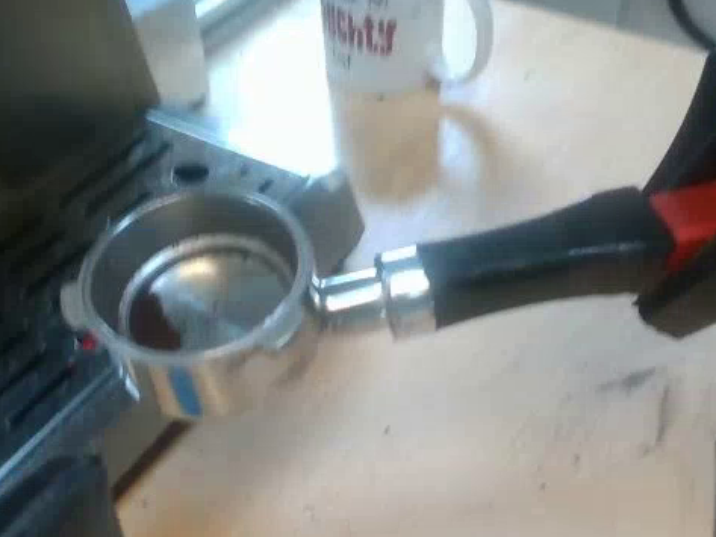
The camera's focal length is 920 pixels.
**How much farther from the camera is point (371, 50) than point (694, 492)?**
201 mm

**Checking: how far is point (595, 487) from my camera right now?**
389 mm

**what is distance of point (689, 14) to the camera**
1325 mm

